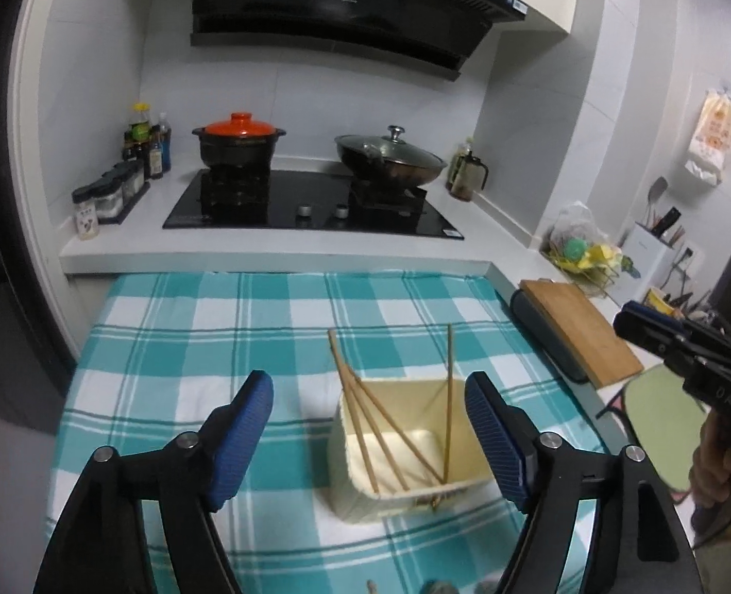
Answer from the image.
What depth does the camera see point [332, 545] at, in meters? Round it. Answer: That's 0.27 meters.
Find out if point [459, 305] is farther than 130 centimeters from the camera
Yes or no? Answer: No
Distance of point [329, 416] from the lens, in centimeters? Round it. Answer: 40 centimeters, roughly.
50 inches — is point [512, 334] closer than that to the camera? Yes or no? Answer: Yes
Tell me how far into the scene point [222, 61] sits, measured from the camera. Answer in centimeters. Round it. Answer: Around 73 centimeters.
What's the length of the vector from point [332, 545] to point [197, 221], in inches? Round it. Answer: That's roughly 26 inches.
